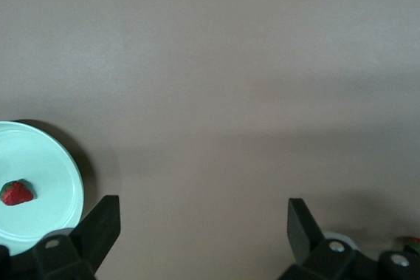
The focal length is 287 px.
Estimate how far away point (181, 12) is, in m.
0.375
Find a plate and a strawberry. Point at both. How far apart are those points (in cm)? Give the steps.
Plate: at (43, 155), depth: about 39.8 cm
Strawberry: at (16, 191), depth: about 38.3 cm
Gap in the image plane: about 5.4 cm
Depth gap = 39.8 - 38.3 = 1.5 cm
Total distance = sqrt(gap in the image plane^2 + depth gap^2) = sqrt(5.4^2 + 1.5^2) = 5.6 cm
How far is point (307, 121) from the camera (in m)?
0.390
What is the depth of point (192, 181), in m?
0.403
